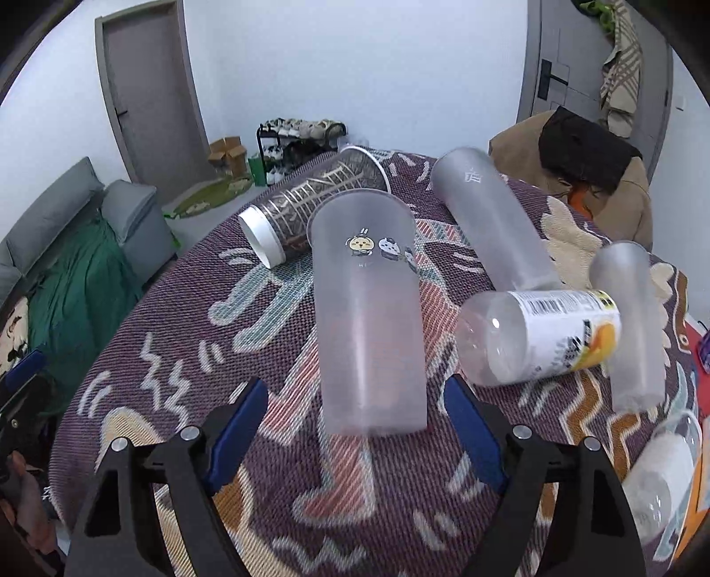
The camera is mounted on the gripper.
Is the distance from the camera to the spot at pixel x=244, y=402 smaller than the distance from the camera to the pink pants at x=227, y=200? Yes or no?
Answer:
I can't see the pink pants here.
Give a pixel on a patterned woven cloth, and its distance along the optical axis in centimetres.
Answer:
x=275, y=337, 20.8 cm
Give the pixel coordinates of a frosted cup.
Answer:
x=368, y=310
